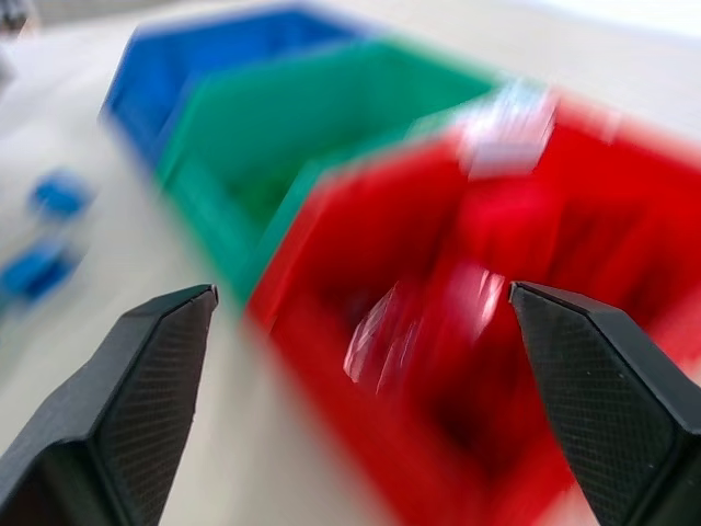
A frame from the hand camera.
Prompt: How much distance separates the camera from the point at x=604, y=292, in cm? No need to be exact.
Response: About 18 centimetres.

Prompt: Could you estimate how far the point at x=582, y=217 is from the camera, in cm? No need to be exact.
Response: About 20 centimetres.

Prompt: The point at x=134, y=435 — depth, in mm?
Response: About 62 millimetres.

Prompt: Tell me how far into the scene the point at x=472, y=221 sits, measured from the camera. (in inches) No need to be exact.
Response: About 7 inches.

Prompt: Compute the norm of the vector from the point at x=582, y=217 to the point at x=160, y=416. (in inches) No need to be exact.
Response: About 8 inches.

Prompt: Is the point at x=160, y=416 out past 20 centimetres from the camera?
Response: No.

